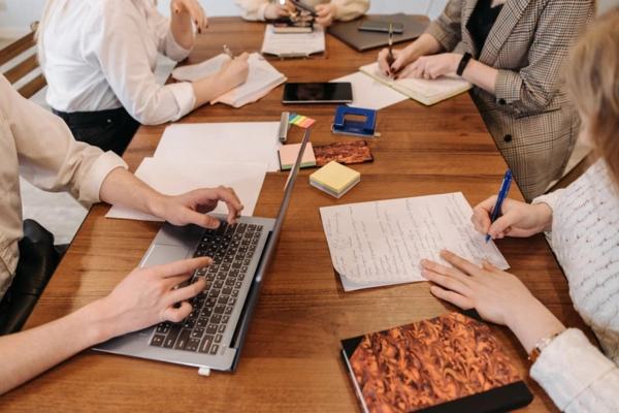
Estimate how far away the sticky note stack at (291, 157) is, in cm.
94.9
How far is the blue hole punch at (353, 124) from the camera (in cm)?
103.4
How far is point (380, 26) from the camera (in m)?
1.50
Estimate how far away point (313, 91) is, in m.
1.17
